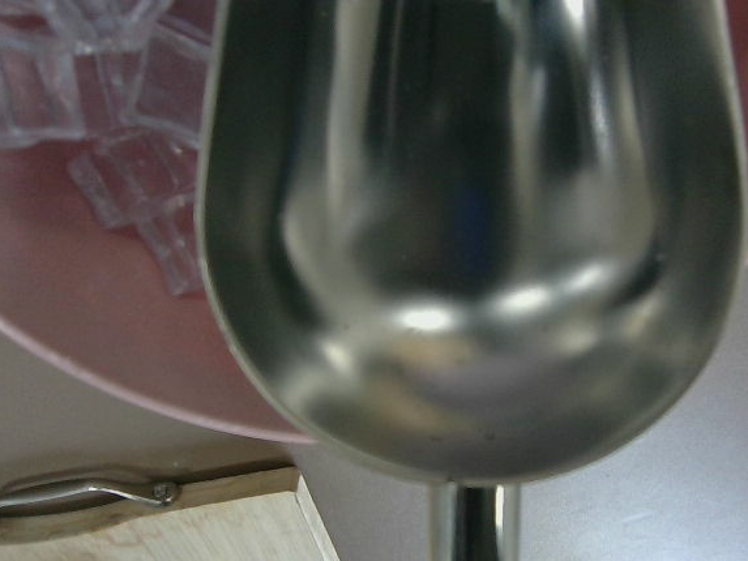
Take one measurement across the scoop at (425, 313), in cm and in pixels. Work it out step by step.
True span: about 9.8 cm
Endpoints: (216, 313), (725, 313)
Span in pixels = 725 - 216 = 509 px
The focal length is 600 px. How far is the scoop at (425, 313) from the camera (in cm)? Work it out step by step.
Depth = focal length * true span / span in pixels = 600 * 9.8 / 509 = 11.6 cm
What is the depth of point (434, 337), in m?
0.111
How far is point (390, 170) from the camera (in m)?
0.118
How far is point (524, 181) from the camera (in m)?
0.119
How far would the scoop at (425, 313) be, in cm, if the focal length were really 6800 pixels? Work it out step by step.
Depth = focal length * true span / span in pixels = 6800 * 9.8 / 509 = 130.9 cm
